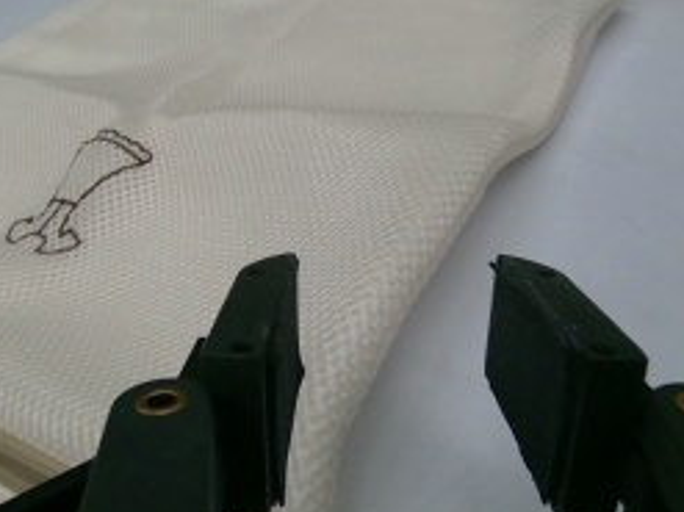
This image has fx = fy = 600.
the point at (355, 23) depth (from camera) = 15.0 inches
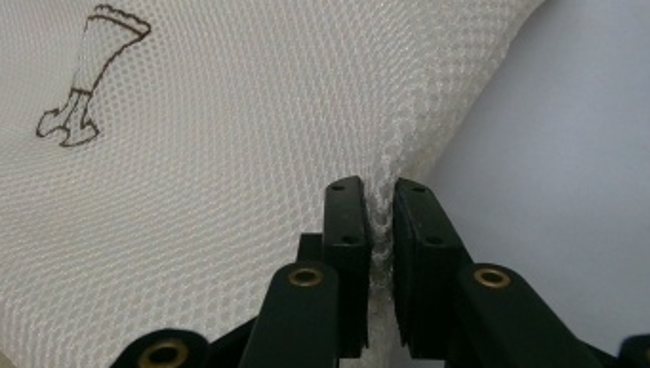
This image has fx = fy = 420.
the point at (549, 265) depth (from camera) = 4.4 inches
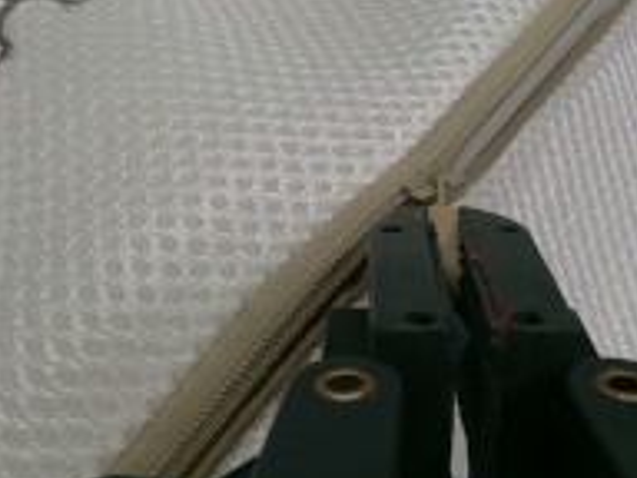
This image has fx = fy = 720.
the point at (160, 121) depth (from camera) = 5.5 inches
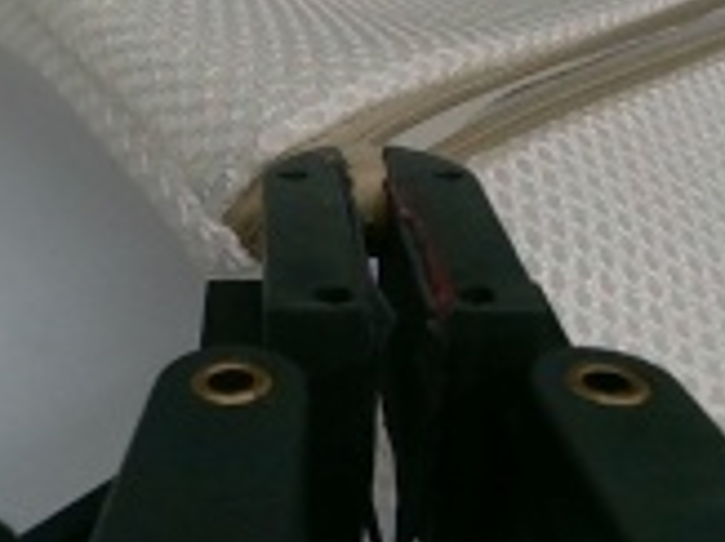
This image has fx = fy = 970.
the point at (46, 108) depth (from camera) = 9.2 inches
